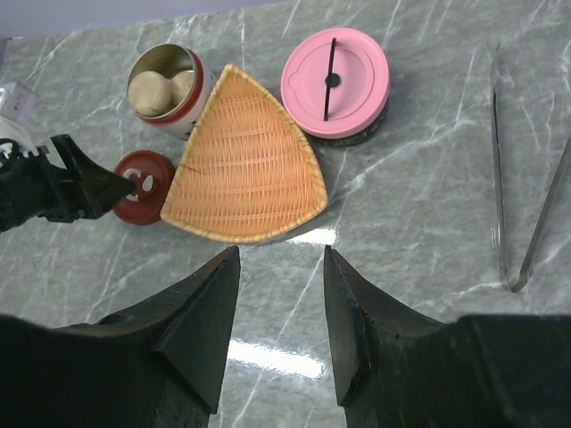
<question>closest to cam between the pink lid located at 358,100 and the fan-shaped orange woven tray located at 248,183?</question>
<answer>Going with the pink lid.</answer>
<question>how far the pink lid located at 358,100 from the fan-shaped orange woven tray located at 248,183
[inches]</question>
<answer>I get 7.3 in.</answer>
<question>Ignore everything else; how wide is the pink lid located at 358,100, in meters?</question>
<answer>Approximately 0.120 m.</answer>
